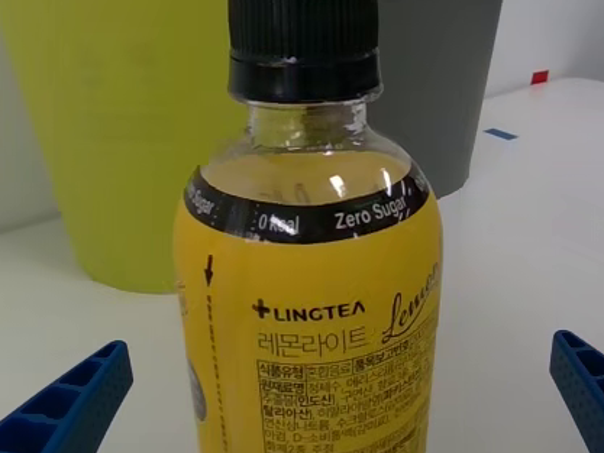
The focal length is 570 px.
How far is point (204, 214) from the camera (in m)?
0.11
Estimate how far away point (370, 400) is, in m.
0.12
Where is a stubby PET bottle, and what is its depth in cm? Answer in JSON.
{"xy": [310, 362], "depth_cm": 11.2}
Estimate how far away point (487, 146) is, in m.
0.62
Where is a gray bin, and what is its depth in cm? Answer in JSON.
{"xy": [426, 38], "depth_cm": 42.5}
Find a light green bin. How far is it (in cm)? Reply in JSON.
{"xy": [136, 87], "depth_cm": 30.3}
